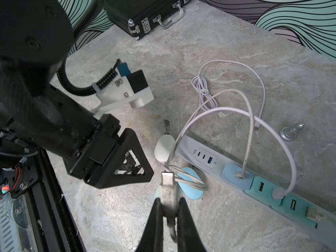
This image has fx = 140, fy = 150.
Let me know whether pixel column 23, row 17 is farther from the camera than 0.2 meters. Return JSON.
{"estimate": false}

